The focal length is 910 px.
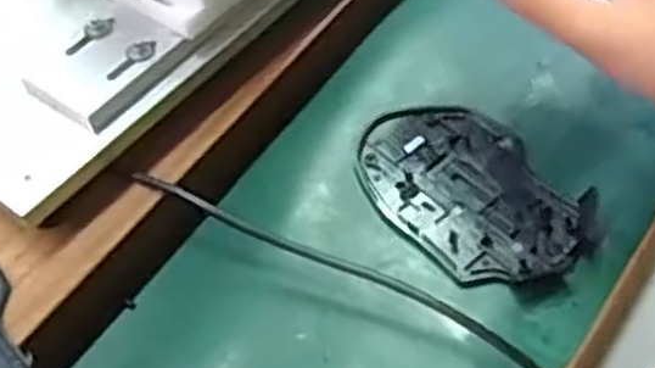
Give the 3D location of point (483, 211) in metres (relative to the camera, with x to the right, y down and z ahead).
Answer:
(0.070, 0.012, 0.412)

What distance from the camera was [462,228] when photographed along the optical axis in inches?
16.08

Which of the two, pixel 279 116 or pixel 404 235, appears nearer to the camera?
pixel 404 235

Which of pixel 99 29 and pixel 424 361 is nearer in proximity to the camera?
pixel 424 361

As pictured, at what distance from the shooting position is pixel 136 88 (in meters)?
0.410

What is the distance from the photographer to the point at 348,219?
1.375ft

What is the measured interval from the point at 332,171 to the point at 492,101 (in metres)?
0.091

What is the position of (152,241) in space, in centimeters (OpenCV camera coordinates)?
(-7.9, 2.6, 41.3)

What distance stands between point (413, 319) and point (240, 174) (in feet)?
0.361

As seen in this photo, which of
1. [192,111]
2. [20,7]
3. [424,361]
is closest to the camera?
[424,361]

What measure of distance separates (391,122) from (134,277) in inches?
5.68

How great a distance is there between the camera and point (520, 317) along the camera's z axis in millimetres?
381

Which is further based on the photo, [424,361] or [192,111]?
[192,111]

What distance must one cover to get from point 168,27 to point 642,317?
3.200ft

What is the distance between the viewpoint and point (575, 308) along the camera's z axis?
1.252ft

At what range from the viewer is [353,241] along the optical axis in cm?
41.1

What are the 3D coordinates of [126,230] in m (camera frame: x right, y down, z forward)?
(-0.089, 0.021, 0.403)

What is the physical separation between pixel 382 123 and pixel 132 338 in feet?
0.516

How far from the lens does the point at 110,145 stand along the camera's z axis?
40.7cm

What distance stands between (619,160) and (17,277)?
27.5 centimetres

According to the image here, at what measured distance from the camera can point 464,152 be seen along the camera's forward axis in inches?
17.09

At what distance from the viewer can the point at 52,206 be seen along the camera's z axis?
39.3 centimetres

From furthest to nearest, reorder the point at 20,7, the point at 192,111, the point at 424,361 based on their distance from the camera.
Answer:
the point at 20,7 → the point at 192,111 → the point at 424,361
